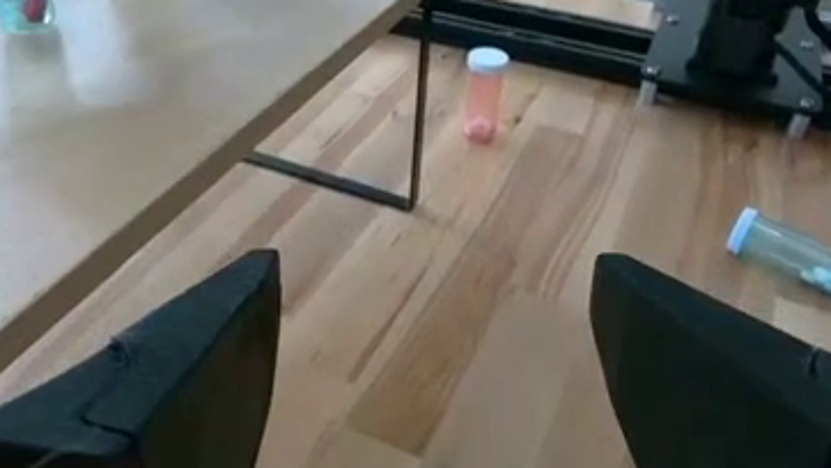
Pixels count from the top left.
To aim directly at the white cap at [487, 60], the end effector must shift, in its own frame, down.
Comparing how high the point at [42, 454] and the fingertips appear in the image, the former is lower.
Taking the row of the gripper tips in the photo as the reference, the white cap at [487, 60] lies above it.
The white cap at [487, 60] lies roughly 0.405m from the fingertips.
